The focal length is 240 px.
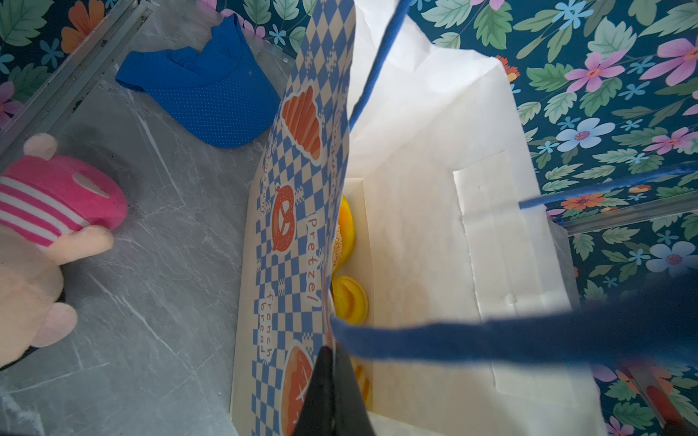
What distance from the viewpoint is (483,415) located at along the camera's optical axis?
0.549 feet

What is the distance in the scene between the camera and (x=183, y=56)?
0.339 m

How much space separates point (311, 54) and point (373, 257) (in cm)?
21.8

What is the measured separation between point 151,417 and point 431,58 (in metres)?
0.398

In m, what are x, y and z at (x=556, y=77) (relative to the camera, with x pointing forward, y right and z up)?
(0.427, 0.387, 0.233)

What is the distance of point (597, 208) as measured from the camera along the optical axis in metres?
0.693

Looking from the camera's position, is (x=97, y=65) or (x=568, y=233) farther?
(x=568, y=233)

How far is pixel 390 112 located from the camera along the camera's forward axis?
216 millimetres

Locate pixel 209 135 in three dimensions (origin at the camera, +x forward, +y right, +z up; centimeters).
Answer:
(34.9, -18.2, 11.3)

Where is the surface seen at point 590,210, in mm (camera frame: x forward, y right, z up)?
(703, 735, 25)

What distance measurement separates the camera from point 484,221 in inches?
7.20

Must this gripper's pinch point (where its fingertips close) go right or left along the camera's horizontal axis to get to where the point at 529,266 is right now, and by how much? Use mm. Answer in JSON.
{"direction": "right", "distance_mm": 126}

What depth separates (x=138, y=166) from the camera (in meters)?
0.309

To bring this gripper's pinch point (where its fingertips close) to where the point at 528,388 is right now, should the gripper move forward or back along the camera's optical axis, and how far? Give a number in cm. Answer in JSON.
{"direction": "forward", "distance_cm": 5.5}

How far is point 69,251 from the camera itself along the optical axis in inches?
8.56

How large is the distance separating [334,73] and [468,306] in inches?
7.17

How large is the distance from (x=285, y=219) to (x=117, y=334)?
249 millimetres

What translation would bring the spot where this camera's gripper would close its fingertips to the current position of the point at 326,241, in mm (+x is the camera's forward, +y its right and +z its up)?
(15, -4, 42)

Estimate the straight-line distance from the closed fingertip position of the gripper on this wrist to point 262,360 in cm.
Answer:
12.0

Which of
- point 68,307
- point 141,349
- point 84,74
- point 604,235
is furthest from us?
point 604,235

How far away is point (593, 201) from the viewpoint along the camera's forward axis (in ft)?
2.198

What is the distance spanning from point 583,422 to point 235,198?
1.231 feet

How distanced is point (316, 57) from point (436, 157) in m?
0.140

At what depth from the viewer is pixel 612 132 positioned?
1.604 feet

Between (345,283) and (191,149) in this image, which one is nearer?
(345,283)

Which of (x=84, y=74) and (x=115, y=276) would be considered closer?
(x=115, y=276)

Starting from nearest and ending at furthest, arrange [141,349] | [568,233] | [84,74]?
[141,349] → [84,74] → [568,233]
